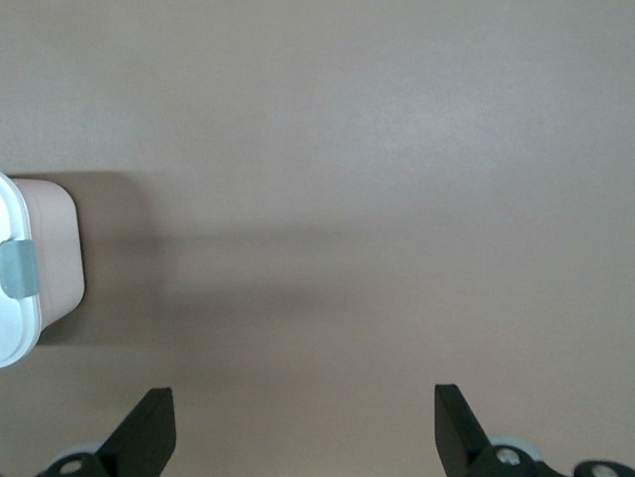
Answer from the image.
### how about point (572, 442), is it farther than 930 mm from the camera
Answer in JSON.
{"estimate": false}

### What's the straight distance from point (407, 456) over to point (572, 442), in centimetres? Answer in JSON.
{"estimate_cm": 24.0}

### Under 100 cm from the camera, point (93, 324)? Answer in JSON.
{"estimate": true}

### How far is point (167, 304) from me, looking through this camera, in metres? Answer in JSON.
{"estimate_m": 0.660}

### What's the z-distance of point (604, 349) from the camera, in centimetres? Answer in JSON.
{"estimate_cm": 60.2}

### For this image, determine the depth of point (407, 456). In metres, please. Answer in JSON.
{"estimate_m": 0.658}

